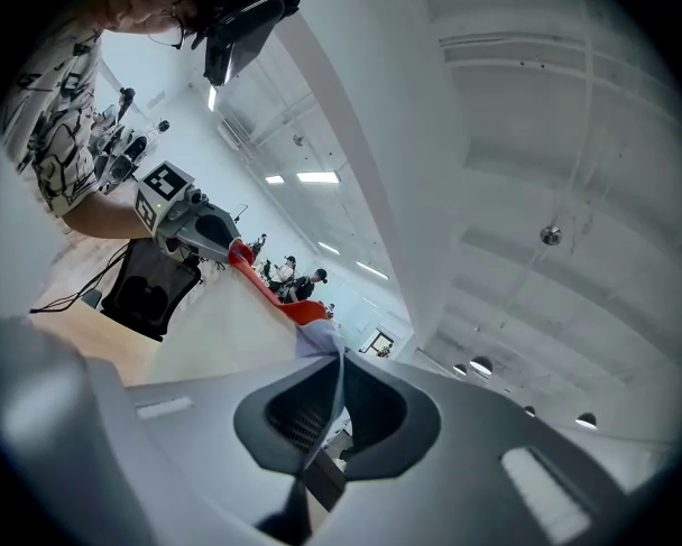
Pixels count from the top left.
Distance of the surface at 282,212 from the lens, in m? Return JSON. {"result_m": 5.38}
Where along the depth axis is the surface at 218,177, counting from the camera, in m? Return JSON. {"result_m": 3.80}
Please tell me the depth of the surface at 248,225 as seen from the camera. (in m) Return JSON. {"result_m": 4.74}
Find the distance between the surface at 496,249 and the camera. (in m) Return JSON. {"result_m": 2.14}
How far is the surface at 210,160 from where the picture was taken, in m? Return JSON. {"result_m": 3.50}
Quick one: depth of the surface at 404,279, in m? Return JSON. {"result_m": 2.04}
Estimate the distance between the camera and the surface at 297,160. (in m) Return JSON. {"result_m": 3.82}
